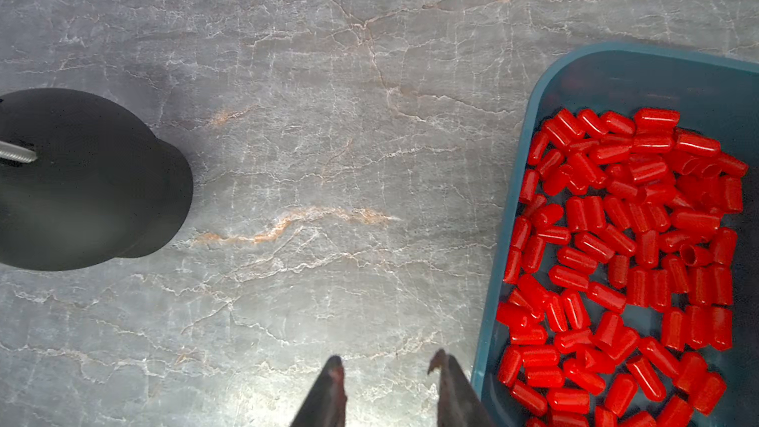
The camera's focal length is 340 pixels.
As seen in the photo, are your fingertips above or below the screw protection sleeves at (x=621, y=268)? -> below
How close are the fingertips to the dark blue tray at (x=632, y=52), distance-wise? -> 0.216 m
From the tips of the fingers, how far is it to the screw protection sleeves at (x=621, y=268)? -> 0.198 m
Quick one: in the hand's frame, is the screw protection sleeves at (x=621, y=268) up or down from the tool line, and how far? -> 0.056 m down
